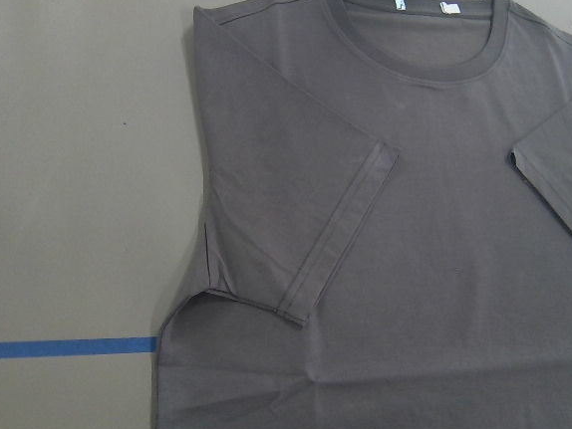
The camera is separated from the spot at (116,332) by 31.2cm.
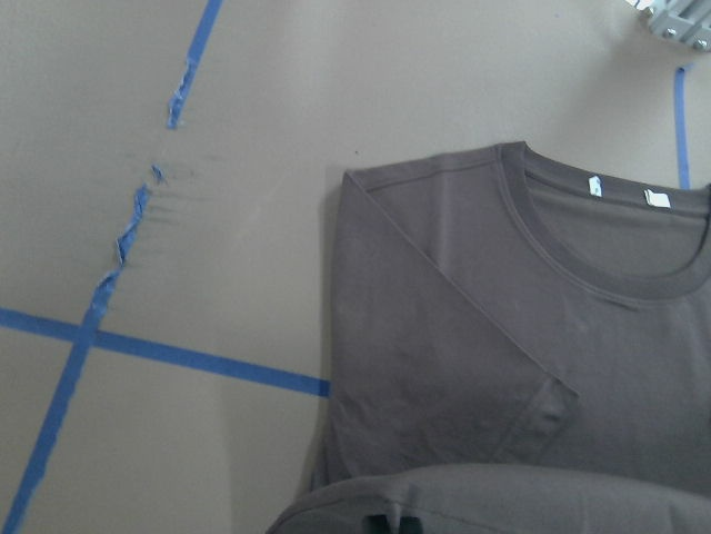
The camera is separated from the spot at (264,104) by 37.0cm.
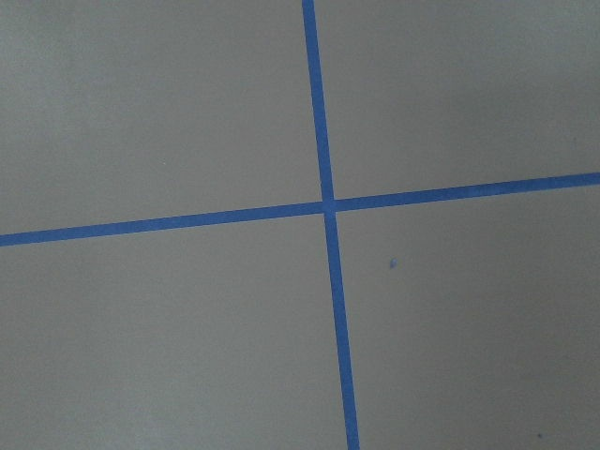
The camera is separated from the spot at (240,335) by 37.4cm.
